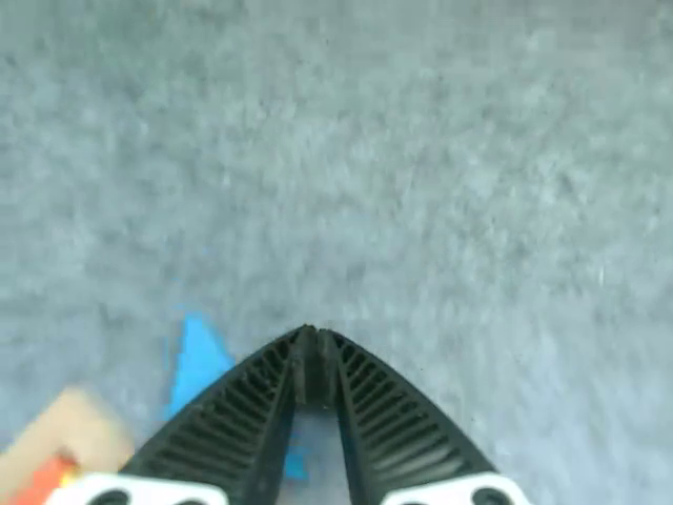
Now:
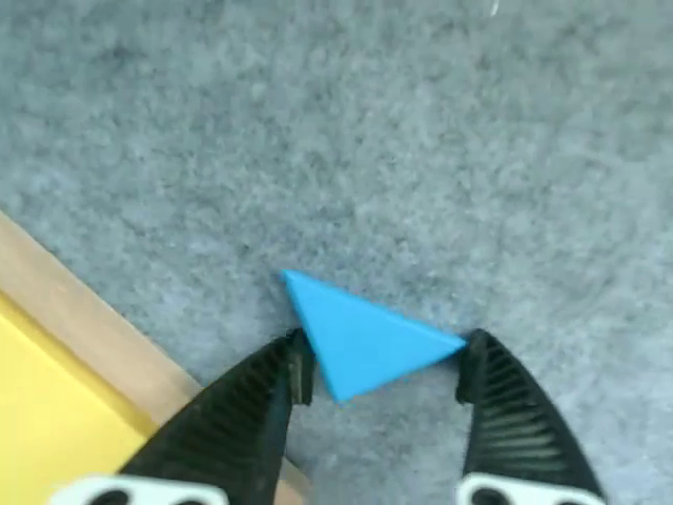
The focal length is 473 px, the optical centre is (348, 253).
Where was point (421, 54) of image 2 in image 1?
[546, 315]
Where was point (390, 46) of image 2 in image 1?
[518, 308]
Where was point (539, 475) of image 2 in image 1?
on the gripper
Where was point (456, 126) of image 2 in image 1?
[586, 382]
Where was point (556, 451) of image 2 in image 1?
on the gripper
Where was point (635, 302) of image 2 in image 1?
out of view
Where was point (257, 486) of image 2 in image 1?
on the gripper
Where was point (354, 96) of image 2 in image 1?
[487, 351]
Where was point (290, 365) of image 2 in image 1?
on the gripper
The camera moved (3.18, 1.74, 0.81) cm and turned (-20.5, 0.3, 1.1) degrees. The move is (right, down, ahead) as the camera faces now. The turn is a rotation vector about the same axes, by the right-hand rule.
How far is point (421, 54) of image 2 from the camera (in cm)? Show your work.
Match in image 1: (546, 315)
Lens distortion: small
Corrected for the turn = (546, 315) rotated by (20.5, -0.3, -1.1) degrees = (546, 140)
Shift in x = 546 − 421 = 125 px
Pixels from centre = 546 − 348 = 198 px
Depth = (focal length × move right − pixels from centre × move ahead) / shift = (473 × 3.18 − 198 × 0.81) / 125 = (1504.14 − 160.38) / 125 = 1343.76 / 125 = 10.8 cm
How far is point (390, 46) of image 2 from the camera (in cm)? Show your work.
Match in image 1: (518, 308)
Lens distortion: small
Corrected for the turn = (518, 308) rotated by (20.5, -0.3, -1.1) degrees = (519, 133)
Shift in x = 519 − 390 = 129 px
Pixels from centre = 519 − 348 = 171 px
Depth = (focal length × move right − pixels from centre × move ahead) / shift = (473 × 3.18 − 171 × 0.81) / 129 = (1504.14 − 138.51) / 129 = 1365.63 / 129 = 10.6 cm
